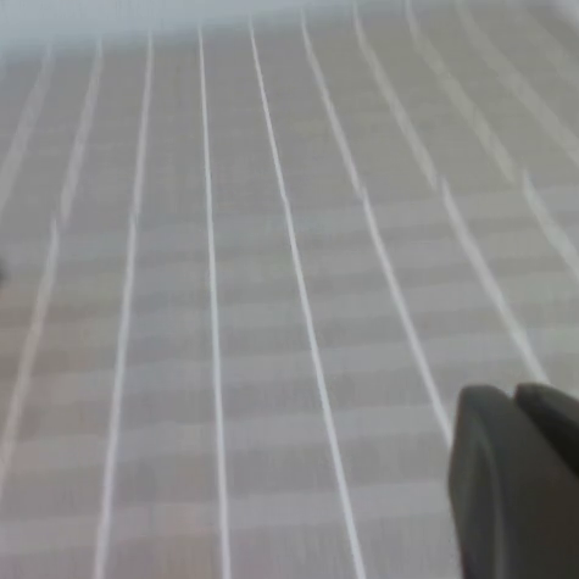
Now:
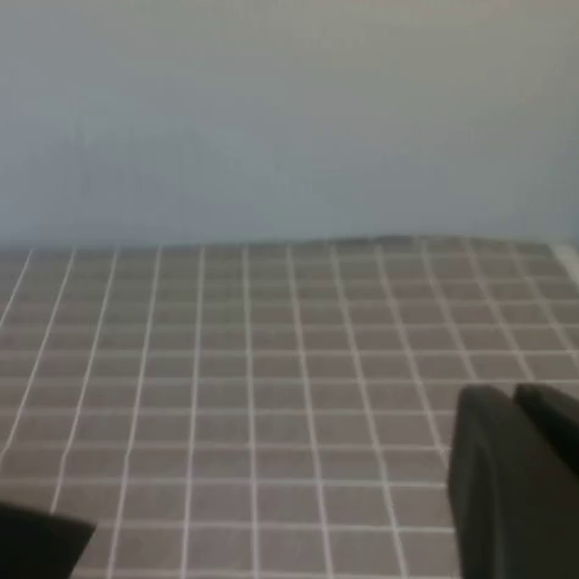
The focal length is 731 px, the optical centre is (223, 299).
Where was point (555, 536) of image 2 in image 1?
on the gripper
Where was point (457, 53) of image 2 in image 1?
out of view
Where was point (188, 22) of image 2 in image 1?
out of view
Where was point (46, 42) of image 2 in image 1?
out of view
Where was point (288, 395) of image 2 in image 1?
[256, 158]
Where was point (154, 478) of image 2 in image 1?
[96, 235]
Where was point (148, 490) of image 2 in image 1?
[89, 246]
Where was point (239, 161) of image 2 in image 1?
out of view
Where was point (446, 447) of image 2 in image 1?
[446, 180]
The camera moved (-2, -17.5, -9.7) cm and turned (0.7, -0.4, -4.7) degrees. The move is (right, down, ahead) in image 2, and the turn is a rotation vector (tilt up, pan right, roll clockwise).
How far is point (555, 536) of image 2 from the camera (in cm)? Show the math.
Same point in image 1: it moves with the camera, so can't triangulate
Depth ≈ 7.3 cm
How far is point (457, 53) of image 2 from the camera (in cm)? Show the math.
Same point in image 1: out of view, so can't triangulate
Depth ≈ 69.5 cm
